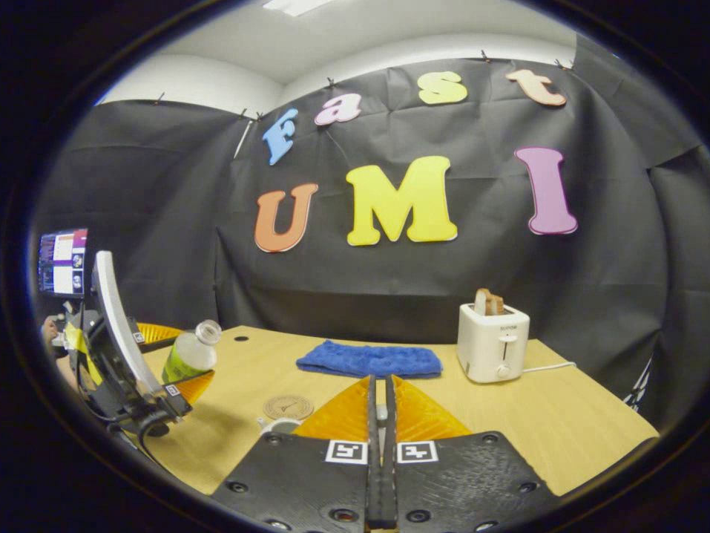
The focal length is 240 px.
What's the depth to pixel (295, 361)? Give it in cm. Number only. 54
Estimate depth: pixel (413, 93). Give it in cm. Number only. 71
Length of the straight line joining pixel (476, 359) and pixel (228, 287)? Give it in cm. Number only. 107
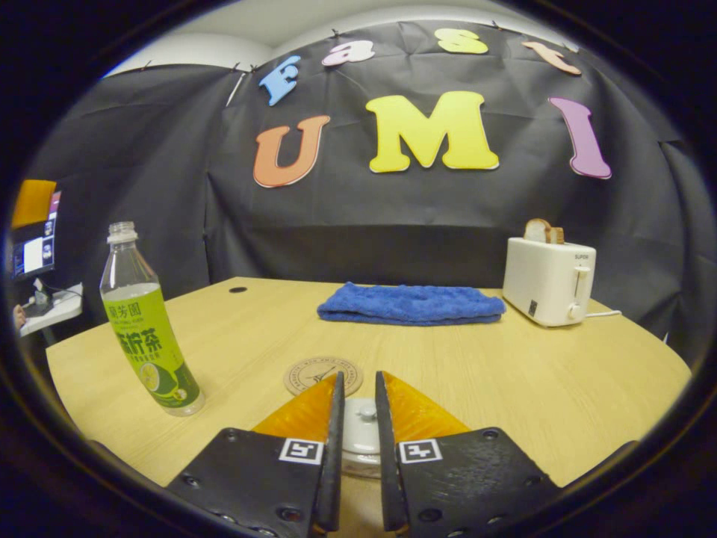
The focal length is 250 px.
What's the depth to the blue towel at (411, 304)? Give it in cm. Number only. 44
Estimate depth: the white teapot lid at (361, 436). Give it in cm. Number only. 8
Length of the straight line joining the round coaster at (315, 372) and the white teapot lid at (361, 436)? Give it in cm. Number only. 20
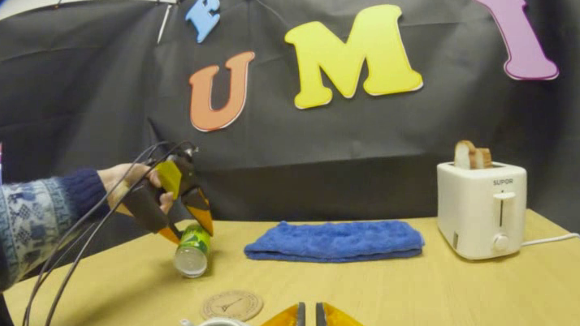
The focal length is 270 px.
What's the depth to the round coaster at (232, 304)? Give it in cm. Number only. 31
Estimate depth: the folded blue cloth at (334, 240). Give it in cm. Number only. 49
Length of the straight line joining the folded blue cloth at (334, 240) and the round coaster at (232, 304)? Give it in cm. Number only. 25
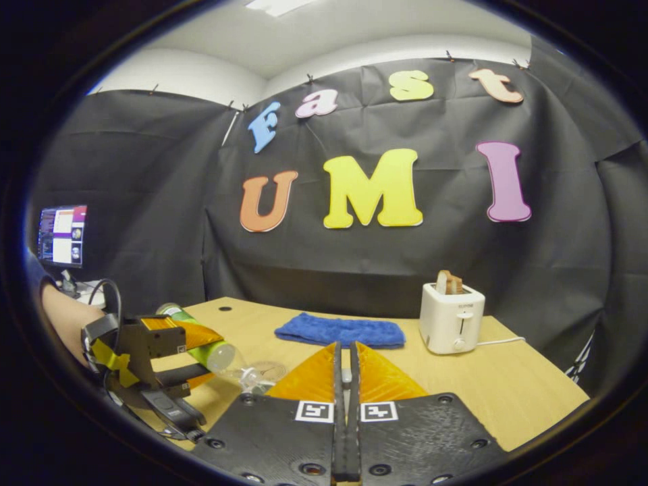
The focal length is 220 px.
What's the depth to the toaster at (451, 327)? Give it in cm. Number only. 36
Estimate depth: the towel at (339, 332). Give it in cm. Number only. 54
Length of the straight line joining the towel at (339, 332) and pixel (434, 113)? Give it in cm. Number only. 93
